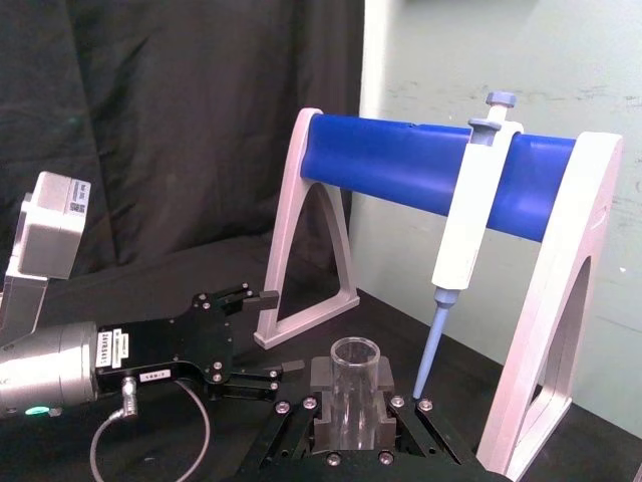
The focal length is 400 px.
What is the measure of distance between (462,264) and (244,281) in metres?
0.452

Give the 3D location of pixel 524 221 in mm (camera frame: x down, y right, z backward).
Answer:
(-14, 142, -274)

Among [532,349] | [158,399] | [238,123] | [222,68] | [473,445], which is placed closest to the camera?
[532,349]

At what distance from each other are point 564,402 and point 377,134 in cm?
32.1

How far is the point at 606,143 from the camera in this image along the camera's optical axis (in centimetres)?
23.6

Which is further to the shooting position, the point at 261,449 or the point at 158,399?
the point at 158,399

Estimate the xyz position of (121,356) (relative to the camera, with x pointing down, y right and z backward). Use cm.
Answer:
(8.5, -14.6, -28.9)

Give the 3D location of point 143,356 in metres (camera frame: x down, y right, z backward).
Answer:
(0.086, -0.132, -0.293)

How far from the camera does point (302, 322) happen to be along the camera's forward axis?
0.538m

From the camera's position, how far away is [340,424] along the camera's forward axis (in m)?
0.140

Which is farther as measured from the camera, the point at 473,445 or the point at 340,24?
the point at 340,24

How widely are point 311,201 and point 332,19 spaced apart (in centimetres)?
37.1

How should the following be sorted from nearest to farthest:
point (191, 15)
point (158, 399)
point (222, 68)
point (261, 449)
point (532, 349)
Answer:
point (261, 449), point (532, 349), point (158, 399), point (191, 15), point (222, 68)

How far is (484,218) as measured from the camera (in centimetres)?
27.5

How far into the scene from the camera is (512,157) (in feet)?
0.909

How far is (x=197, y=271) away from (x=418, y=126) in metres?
0.487

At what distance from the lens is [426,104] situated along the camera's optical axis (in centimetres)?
79.0

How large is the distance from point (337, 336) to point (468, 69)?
0.528 metres

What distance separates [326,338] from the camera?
20.61 inches

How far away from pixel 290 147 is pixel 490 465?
1.165ft

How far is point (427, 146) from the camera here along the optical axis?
0.332 m

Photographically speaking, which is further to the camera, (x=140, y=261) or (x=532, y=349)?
(x=140, y=261)

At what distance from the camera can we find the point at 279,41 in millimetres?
731
